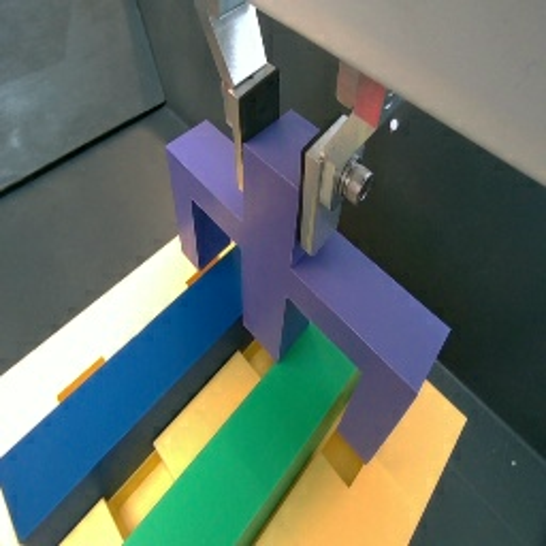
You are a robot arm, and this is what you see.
distance from camera to the point at x=267, y=161	0.13 m
estimated depth of the point at x=357, y=235	0.32 m
the point at x=33, y=299 observed depth	0.31 m
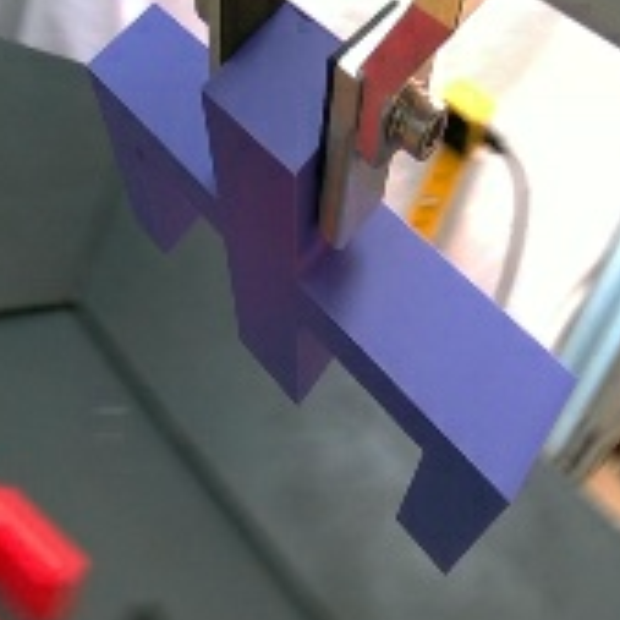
distance from camera to the point at x=607, y=108	0.53 m
estimated depth of the point at x=354, y=284	0.15 m
the point at x=508, y=489 observed depth	0.13 m
